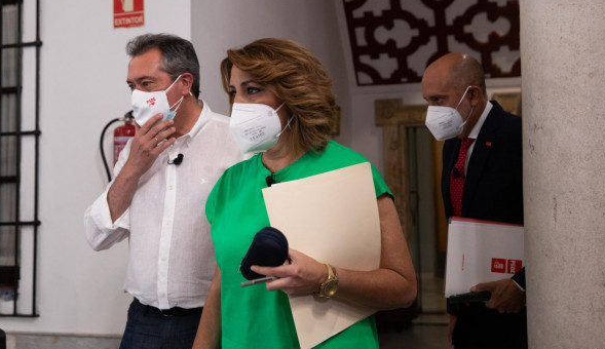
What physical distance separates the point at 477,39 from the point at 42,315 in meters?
4.99

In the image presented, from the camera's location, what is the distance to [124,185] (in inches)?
79.5

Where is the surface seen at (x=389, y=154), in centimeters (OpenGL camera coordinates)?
(98, 22, -707)

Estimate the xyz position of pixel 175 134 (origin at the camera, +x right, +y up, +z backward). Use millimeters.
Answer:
(-432, 134, -2150)

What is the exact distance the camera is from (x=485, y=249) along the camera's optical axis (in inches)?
85.6

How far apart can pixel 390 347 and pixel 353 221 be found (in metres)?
5.18

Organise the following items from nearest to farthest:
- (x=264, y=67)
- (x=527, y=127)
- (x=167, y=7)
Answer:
(x=264, y=67)
(x=527, y=127)
(x=167, y=7)

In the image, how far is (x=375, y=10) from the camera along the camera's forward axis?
6.63 meters

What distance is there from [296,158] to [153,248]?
27.2 inches

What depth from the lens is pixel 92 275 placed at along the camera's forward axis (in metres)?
3.25

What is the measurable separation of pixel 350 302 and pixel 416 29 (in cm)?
555

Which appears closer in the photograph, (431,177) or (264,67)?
(264,67)

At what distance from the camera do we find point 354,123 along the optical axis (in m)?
7.21

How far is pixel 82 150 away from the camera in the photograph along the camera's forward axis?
10.8ft

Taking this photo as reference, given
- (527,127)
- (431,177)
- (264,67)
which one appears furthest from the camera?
(431,177)

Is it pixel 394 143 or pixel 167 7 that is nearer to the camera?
pixel 167 7

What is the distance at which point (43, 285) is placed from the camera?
10.9ft

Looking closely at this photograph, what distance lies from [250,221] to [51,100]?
87.0 inches

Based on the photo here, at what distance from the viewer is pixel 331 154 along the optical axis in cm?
157

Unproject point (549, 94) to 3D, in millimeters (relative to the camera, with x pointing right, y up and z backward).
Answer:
(681, 220, -1746)

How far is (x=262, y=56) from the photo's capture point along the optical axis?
1.58m

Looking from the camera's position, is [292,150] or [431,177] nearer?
[292,150]

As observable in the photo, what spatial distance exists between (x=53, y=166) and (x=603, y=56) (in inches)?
106
